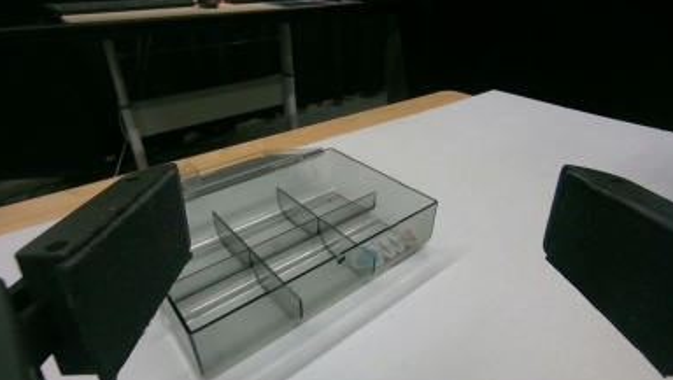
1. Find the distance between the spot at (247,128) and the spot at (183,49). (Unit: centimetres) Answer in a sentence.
A straight line from the spot at (247,128) to the spot at (183,49) would be 57.6 centimetres long.
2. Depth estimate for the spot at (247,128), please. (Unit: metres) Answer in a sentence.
Looking through the camera, the spot at (247,128) is about 2.363 metres away.
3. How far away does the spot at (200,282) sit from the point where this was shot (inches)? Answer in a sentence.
The spot at (200,282) has a depth from the camera of 9.8 inches.
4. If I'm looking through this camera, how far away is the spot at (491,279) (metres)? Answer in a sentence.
The depth of the spot at (491,279) is 0.265 metres.
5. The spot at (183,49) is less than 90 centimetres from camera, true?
Nope
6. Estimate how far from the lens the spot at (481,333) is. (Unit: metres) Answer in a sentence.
In this image, the depth of the spot at (481,333) is roughly 0.225 metres.
